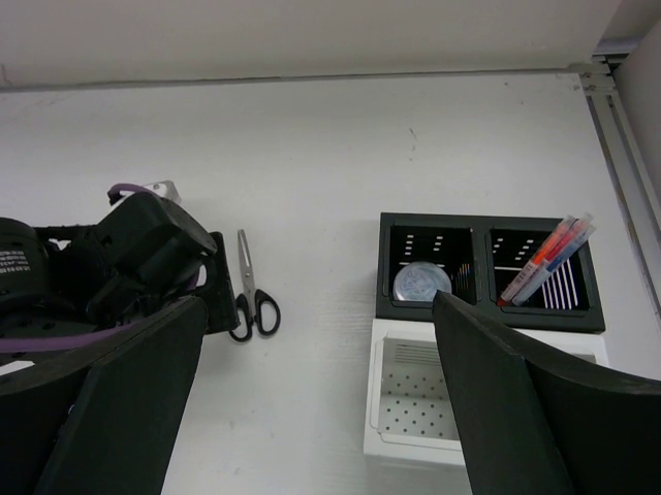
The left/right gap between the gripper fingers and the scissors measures 9 cm to the left.
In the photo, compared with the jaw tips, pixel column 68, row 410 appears lower.
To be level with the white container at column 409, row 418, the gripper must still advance 5 cm.
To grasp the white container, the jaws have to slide right.
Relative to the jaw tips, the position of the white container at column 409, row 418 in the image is lower.
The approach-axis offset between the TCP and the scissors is 20 cm.
